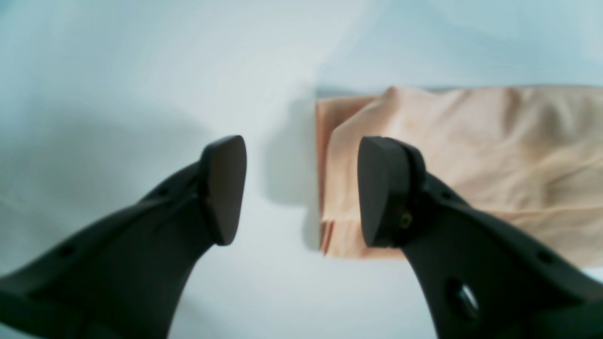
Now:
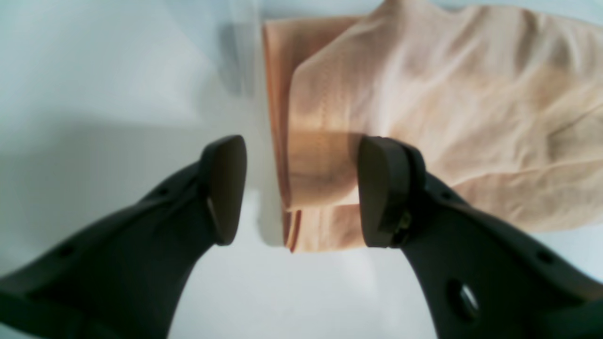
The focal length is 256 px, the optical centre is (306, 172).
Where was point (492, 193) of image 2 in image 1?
hidden
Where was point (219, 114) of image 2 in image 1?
[284, 156]
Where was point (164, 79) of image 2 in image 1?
[254, 133]
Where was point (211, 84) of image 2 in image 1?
[281, 137]
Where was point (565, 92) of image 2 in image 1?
[558, 148]
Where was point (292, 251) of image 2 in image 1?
[324, 257]
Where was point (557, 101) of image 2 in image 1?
[551, 155]
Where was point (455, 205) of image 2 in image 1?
on the gripper
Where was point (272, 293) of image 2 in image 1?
[309, 287]
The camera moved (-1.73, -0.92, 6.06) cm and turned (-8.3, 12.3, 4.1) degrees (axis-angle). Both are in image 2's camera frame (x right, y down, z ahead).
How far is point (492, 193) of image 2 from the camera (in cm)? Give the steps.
Same point in image 1: hidden, so can't triangulate
Depth ~ 16.1 cm
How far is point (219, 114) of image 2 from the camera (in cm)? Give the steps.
Same point in image 1: (284, 156)
Lens distortion: small
Without the rotation = (284, 156) rotated by (8.3, -12.3, -4.1) degrees = (223, 120)
Disparity in y = 120 - 114 = 6 px, too small to triangulate
Depth ~ 13.0 cm
